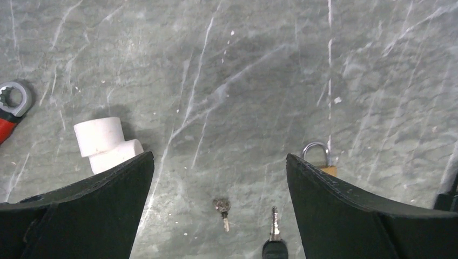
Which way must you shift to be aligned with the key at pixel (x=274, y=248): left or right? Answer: Right.
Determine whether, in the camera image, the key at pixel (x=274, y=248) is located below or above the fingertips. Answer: Below.
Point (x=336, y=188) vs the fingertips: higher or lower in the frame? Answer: Lower.
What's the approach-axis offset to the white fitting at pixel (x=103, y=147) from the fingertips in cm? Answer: About 3.2 centimeters.
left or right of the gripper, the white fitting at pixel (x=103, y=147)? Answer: Left.
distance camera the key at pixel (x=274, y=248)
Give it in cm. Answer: About 23.8 centimeters.
